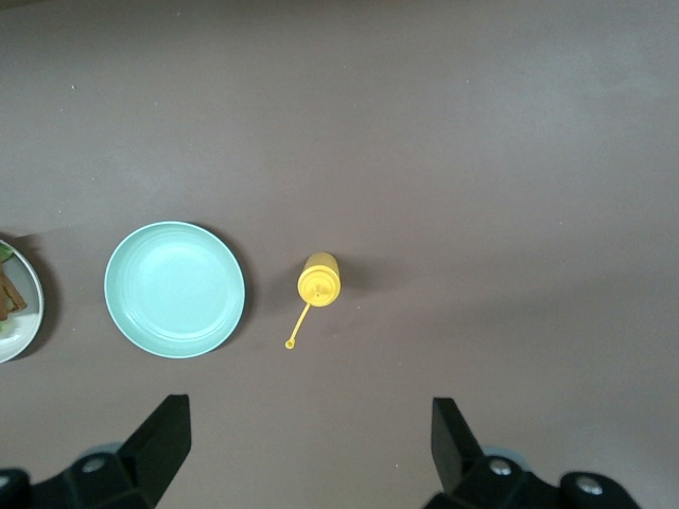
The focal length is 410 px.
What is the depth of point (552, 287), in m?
0.609
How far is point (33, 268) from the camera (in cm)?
57.8
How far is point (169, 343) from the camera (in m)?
0.601
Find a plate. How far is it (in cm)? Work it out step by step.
Position in the image: (173, 281)
Opposite edges: (105, 290), (244, 290)
Size in pixels = 244 - 105 = 139 px
Physical size ≈ 19.8 cm
Depth = focal length · physical size / size in pixels = 410 · 19.8 / 139 = 58.4 cm
